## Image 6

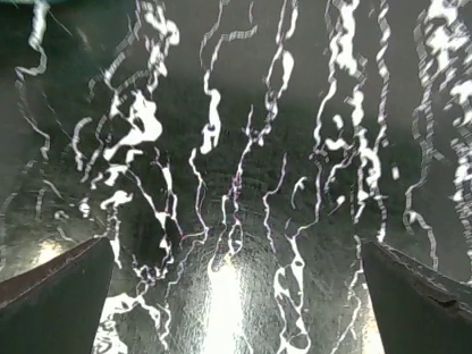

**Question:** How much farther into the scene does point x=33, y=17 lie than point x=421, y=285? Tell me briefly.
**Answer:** Around 9.4 in, I think.

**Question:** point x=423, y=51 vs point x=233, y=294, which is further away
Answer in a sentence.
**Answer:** Point x=423, y=51 is the farther one.

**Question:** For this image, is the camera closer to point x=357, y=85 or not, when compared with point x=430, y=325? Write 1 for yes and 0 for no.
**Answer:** 0

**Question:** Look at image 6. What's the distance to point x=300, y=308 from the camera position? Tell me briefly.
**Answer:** 13.9 in, roughly.

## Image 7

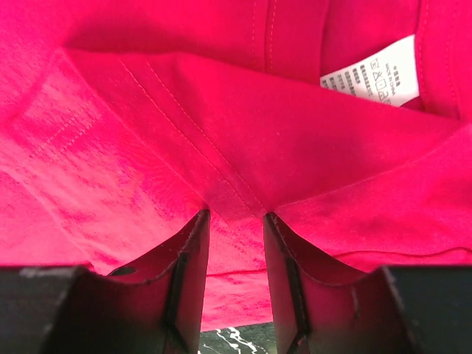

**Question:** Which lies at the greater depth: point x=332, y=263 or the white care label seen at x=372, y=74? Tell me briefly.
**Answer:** the white care label seen at x=372, y=74

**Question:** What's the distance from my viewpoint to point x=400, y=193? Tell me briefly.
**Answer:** 5.1 in.

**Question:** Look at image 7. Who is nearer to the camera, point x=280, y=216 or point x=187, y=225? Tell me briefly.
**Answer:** Going with point x=187, y=225.

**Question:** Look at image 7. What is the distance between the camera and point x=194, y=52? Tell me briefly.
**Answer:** About 4.2 in.

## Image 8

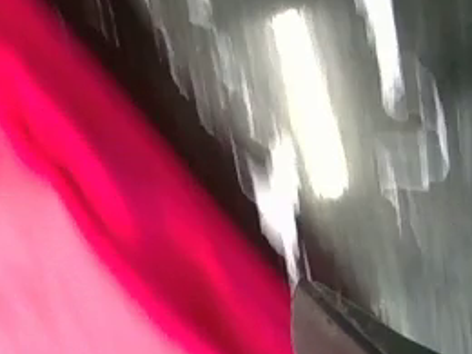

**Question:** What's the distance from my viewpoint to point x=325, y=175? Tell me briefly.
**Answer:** 7.3 in.

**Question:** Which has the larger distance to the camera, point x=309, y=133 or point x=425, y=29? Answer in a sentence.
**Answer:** That would be point x=309, y=133.

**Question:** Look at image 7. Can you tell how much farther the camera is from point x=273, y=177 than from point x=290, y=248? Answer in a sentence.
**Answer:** The gap is 1.3 in.

